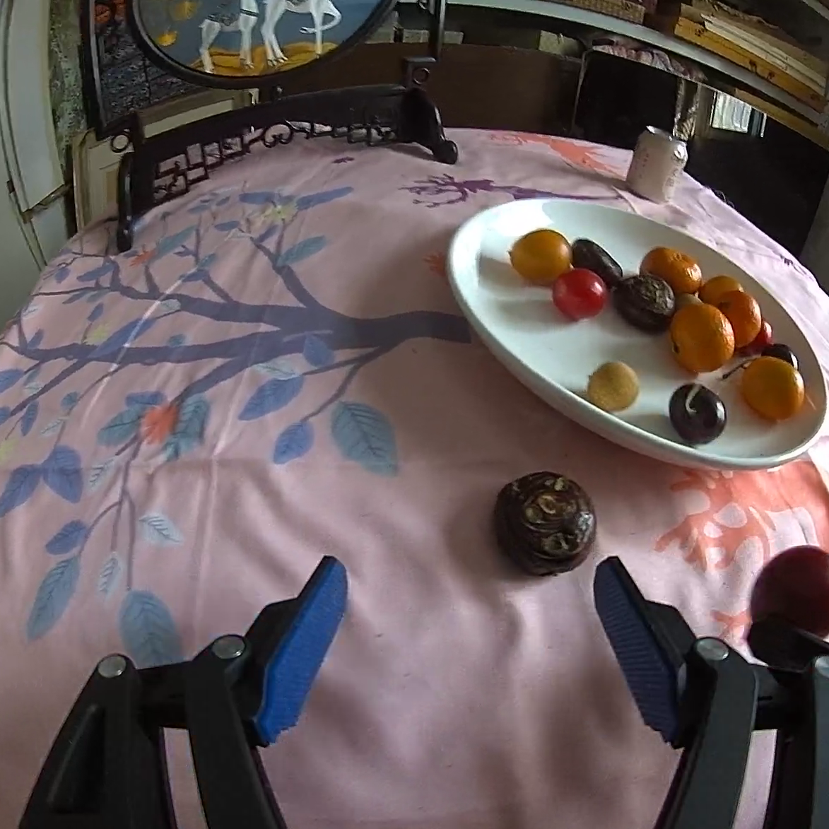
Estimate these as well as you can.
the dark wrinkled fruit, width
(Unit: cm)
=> 3.8 cm
